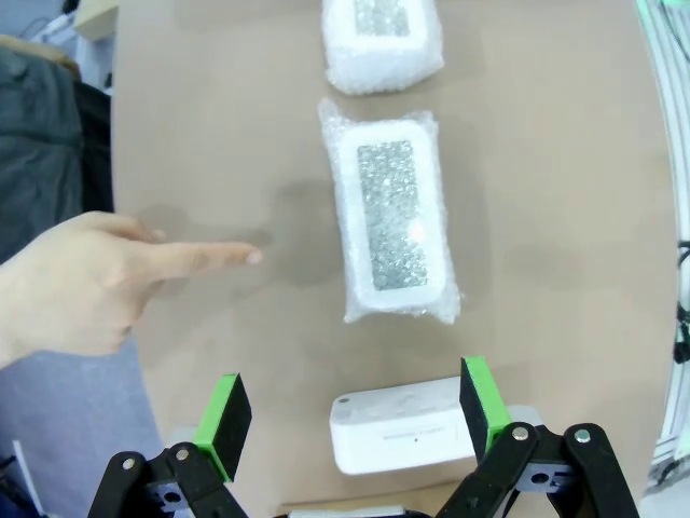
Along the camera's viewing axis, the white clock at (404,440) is 11.2 inches out.
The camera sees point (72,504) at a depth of 60.4 inches.
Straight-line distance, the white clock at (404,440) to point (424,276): 5.1 inches.
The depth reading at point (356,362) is 13.9 inches.
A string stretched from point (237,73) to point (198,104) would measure 1.8 inches.
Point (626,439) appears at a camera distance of 13.9 inches.
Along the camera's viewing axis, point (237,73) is 13.0 inches out.
